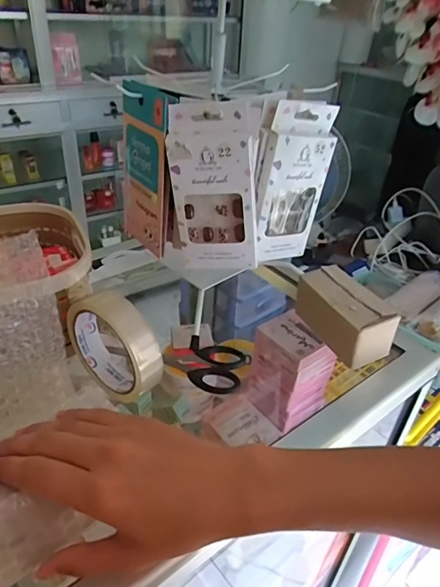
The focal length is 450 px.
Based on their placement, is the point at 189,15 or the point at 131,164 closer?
the point at 131,164

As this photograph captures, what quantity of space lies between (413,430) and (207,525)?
578 mm

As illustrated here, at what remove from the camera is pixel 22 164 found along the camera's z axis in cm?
174.7

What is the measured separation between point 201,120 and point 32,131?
144.1cm

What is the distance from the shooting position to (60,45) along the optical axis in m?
1.757

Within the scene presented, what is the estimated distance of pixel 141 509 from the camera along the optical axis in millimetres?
239

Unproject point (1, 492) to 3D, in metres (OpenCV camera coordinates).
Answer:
(-0.124, 0.113, 0.254)

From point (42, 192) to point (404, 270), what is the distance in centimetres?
156.8

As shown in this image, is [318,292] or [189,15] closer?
[318,292]

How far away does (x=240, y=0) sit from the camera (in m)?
2.024

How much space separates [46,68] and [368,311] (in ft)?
5.421

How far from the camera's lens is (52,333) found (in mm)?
370

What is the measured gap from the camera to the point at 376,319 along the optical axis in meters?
0.415

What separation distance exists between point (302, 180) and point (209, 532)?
29.1 centimetres

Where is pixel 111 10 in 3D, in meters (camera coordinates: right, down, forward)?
(-0.415, -1.087, 1.718)

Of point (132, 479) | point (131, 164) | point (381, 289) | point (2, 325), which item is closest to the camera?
point (132, 479)

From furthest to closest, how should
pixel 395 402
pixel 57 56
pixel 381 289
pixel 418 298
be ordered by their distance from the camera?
pixel 57 56 > pixel 381 289 > pixel 418 298 > pixel 395 402

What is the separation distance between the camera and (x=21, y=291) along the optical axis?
35.0 centimetres

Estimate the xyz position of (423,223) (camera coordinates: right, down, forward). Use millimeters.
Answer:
(516, -176, 1133)

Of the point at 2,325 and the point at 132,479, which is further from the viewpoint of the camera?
the point at 2,325

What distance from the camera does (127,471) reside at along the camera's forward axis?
0.243 metres

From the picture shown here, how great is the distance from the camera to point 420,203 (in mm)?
1144

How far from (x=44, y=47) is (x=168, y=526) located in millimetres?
1783
